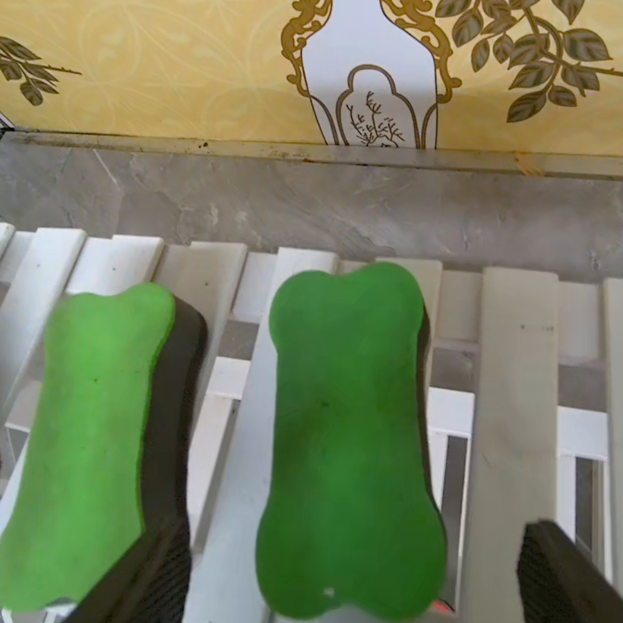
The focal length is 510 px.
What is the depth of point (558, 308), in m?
0.14
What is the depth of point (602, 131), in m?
0.47
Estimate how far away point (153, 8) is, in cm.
45.9
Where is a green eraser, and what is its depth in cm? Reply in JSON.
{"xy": [351, 532], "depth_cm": 10.4}
